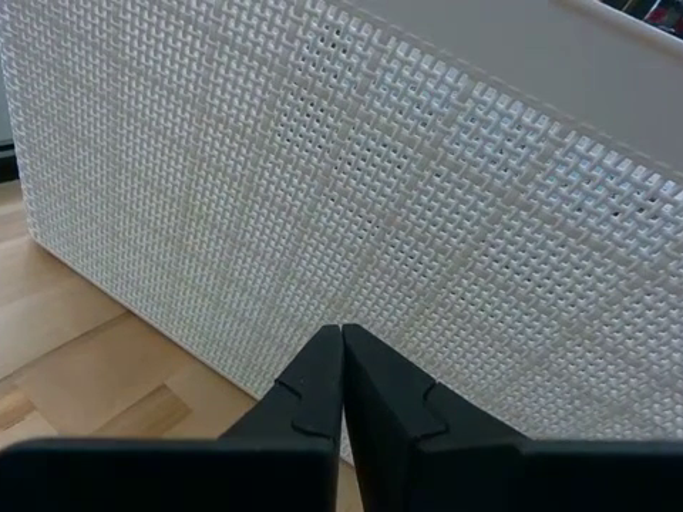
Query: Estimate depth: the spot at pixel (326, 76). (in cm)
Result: Depth: 15.2 cm.
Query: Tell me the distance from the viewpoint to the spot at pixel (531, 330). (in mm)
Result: Depth: 168 mm.
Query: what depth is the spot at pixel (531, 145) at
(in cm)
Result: Depth: 14.0 cm.
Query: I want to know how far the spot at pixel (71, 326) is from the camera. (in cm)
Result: Looks like 23.1 cm.
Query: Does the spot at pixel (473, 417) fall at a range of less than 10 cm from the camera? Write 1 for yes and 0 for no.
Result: 1
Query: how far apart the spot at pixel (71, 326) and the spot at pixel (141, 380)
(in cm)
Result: The distance is about 4.9 cm.
